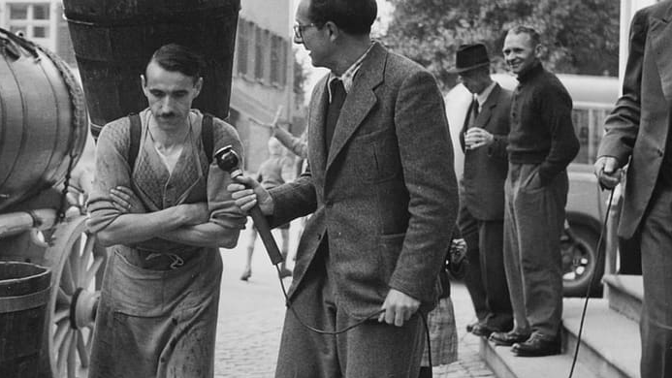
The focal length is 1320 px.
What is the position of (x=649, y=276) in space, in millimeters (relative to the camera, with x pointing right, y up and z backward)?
(1084, -304, -4632)

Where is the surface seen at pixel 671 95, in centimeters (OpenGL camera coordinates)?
(114, 32, -455)

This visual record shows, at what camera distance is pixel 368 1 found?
417 cm

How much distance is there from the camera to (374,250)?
4.17 metres

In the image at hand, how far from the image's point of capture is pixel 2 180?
7448mm

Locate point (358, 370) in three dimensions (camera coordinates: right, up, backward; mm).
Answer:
(69, -567, -4140)

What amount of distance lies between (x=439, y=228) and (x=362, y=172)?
1.05 ft

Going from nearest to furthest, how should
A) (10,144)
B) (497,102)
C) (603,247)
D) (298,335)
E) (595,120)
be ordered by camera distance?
(298,335) < (10,144) < (497,102) < (603,247) < (595,120)

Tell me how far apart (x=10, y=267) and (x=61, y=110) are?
2789mm

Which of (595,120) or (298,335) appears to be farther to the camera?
(595,120)

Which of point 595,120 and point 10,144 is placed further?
point 595,120

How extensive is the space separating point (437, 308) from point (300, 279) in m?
1.75

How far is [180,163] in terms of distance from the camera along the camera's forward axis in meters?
4.71

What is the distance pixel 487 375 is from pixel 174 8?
4.37m

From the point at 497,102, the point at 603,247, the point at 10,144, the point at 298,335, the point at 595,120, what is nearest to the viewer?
the point at 298,335

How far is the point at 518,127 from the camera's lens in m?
8.31

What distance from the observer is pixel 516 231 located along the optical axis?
8344mm

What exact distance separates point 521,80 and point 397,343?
4465 millimetres

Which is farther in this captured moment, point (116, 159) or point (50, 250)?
point (50, 250)

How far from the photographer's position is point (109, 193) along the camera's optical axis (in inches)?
183

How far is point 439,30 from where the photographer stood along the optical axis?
34.3 metres

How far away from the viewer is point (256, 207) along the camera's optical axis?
438 centimetres

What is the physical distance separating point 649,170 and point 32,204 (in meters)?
4.61
